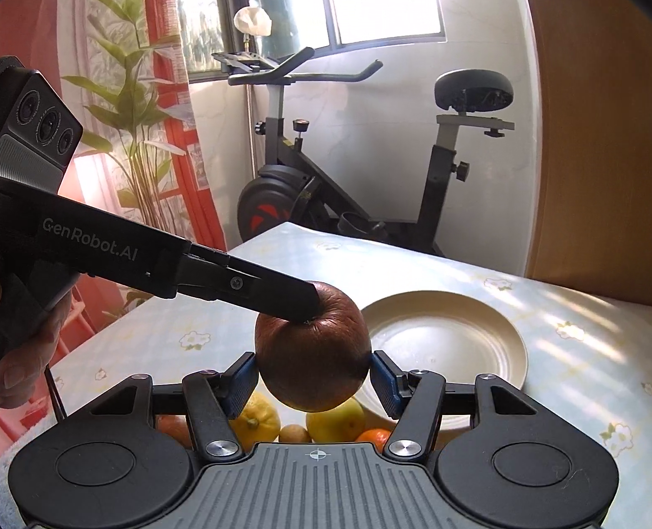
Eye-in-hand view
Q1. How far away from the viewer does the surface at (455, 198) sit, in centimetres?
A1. 103.3

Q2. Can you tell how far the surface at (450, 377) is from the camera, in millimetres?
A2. 273

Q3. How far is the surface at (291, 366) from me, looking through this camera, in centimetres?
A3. 11.6

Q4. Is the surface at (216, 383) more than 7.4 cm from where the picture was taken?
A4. Yes

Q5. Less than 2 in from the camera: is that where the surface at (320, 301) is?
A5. No

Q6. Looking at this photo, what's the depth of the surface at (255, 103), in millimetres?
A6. 1301

